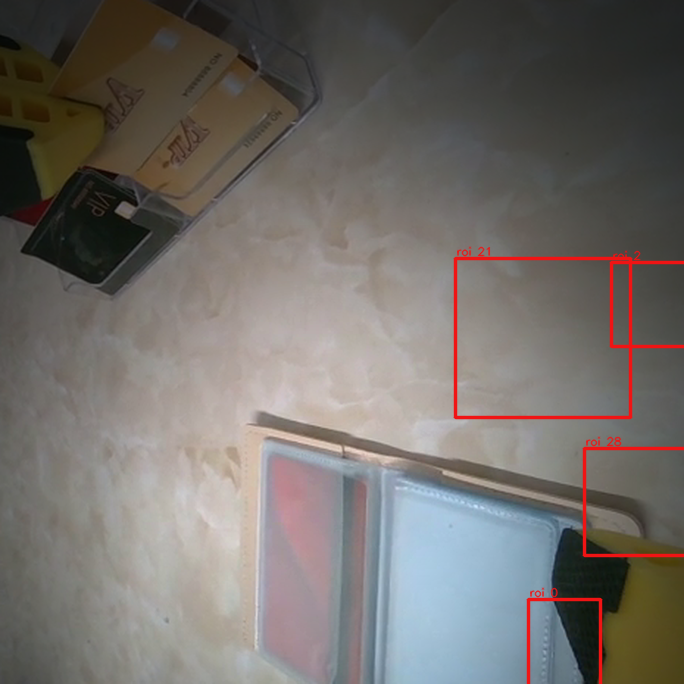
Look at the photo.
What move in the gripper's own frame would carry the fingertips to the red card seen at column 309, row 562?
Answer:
15 mm right, 108 mm down and 101 mm forward
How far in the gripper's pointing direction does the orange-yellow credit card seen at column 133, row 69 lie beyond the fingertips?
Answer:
Approximately 170 mm
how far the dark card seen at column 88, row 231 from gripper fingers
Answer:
Approximately 259 mm
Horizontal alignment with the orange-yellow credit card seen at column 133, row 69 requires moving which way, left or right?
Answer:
Left
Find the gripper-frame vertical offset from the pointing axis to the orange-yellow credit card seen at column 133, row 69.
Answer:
70 mm up
